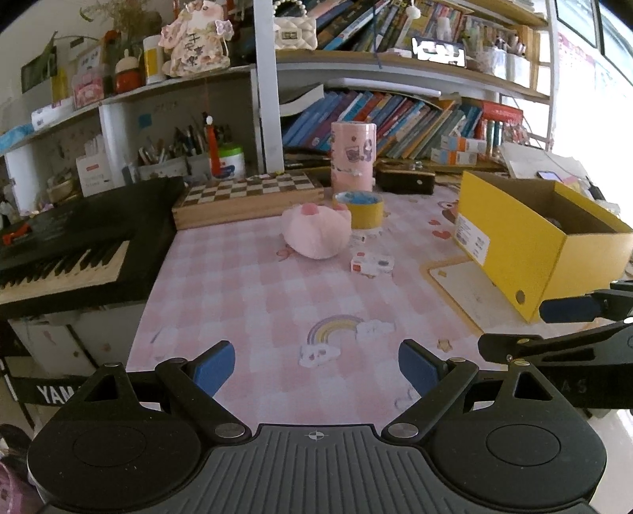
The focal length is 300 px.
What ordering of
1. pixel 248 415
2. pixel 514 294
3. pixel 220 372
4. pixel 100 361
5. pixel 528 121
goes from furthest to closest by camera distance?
pixel 100 361, pixel 528 121, pixel 514 294, pixel 248 415, pixel 220 372

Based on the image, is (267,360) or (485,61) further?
(485,61)

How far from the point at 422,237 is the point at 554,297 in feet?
0.783

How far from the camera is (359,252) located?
1.385ft

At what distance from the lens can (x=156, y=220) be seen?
18.51 inches

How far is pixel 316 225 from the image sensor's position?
14.11 inches

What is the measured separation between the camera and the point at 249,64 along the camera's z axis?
0.553m

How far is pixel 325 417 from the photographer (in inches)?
8.43

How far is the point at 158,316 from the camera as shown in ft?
1.040

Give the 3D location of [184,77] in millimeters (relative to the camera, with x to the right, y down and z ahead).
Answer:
(-288, -423, 490)

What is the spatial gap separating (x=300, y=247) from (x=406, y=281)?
0.467 ft

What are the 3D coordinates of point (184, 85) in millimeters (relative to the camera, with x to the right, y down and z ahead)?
(-374, -525, 647)

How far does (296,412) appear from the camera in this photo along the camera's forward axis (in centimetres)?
21.9

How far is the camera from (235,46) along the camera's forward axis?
0.520 m

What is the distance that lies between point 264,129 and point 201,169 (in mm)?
263

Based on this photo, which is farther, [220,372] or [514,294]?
[514,294]

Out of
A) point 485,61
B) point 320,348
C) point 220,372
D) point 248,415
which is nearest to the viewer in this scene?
point 220,372

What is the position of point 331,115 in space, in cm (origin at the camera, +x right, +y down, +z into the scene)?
(3.3, -39.4, 66.9)

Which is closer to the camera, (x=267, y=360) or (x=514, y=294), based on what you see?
(x=267, y=360)

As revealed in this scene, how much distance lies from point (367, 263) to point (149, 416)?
0.330 m

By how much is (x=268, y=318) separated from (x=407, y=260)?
208 millimetres

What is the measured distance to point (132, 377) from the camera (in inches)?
3.16

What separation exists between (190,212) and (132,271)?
0.167m
